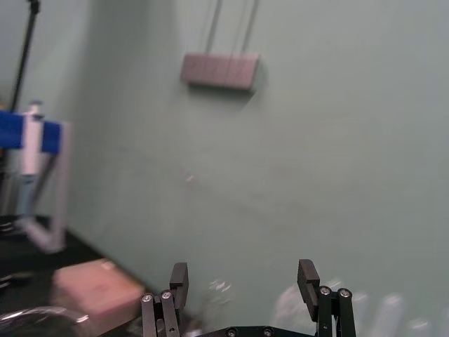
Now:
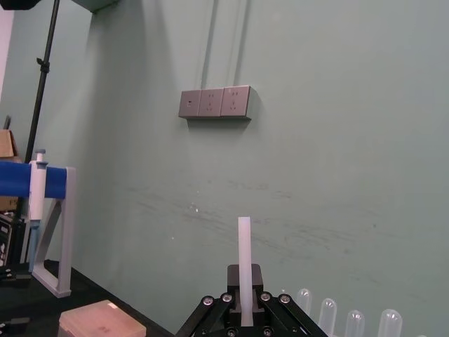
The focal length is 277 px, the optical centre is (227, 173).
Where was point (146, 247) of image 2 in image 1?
[136, 209]
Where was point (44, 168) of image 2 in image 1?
[40, 122]
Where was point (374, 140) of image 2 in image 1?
[377, 128]
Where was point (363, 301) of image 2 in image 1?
[343, 279]
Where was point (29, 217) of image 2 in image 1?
[21, 171]
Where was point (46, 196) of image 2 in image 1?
[42, 151]
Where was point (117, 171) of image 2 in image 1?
[109, 130]
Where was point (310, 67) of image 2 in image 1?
[323, 45]
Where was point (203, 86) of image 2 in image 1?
[209, 51]
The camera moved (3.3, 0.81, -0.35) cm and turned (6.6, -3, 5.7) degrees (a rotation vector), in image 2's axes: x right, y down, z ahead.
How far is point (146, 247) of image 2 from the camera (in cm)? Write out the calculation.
In image 1: (136, 209)
Lens distortion: small
Corrected for the turn = (136, 209) rotated by (-6.6, 3, -5.7) degrees = (155, 250)
Shift in x = 155 - 146 = 9 px, too small to triangulate
Estimated depth ~ 99.3 cm
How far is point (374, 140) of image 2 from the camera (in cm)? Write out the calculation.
In image 1: (377, 128)
Lens distortion: small
Corrected for the turn = (377, 128) rotated by (-6.6, 3, -5.7) degrees = (390, 144)
Shift in x = 390 - 374 = 16 px
Pixels from centre = 390 - 227 = 163 px
Depth = (focal length * move right - pixels from centre * move ahead) / shift = (277 * 3.3 - 163 * (-0.35)) / 16 = (914.1 - (-57.05)) / 16 = 971.15 / 16 = 60.7 cm
